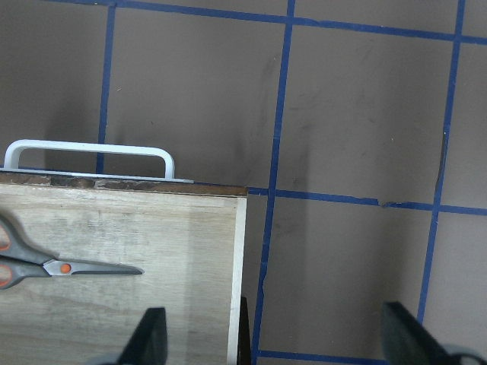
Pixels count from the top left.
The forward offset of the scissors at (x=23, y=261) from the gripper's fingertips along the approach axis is 20.5 centimeters.
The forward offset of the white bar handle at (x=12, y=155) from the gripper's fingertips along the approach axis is 19.3 centimeters.
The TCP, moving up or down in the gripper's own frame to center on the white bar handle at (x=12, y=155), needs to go 6.6 centimeters up.
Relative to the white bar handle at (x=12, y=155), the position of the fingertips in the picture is lower.
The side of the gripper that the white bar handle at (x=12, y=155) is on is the left.
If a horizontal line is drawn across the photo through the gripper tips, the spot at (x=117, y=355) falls below it.
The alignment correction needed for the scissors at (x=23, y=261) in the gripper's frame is 24.8 centimeters left and 4.7 centimeters down.
